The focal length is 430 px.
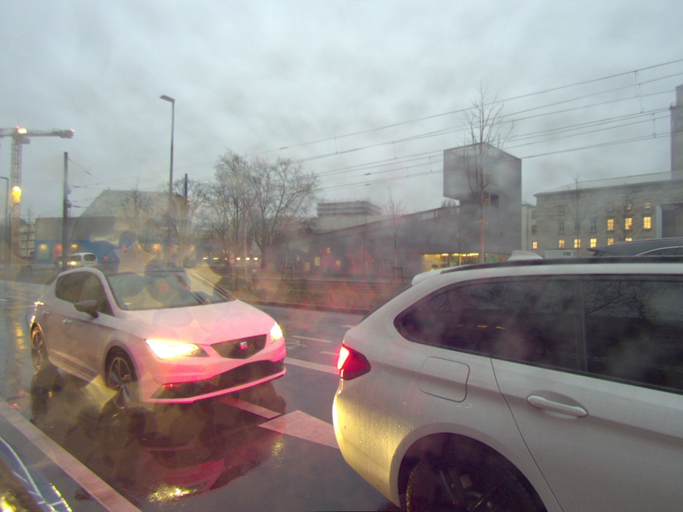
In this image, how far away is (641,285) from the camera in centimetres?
167

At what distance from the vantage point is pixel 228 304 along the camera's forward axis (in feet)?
17.0

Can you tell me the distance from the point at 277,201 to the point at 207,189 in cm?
1344

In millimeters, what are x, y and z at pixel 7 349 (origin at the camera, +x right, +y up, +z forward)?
(-5745, -1562, 7608)

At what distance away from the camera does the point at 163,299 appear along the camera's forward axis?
607 centimetres

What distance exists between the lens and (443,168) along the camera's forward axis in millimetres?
44931

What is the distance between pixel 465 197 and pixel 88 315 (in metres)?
45.0

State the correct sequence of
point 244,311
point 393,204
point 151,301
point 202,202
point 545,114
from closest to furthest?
point 545,114
point 244,311
point 151,301
point 393,204
point 202,202

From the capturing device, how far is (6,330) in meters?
9.83

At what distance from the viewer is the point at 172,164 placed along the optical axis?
19887 millimetres

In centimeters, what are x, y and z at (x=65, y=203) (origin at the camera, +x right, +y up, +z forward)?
(-2166, 402, 3451)

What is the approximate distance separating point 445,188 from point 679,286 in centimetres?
4472

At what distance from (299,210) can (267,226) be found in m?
6.72

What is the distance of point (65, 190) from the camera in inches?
1362

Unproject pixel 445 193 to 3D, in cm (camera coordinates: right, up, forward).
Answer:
(1110, 637, 4468)

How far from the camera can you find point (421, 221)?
46.8 m

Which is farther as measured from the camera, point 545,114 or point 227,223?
point 227,223

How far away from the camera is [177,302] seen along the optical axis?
6.18 meters

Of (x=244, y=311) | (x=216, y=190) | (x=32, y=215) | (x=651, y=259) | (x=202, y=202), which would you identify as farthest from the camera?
(x=202, y=202)

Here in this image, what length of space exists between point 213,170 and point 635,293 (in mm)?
81139

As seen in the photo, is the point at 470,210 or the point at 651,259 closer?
the point at 651,259

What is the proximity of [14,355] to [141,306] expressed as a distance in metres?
2.37

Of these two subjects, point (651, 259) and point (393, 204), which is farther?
point (393, 204)
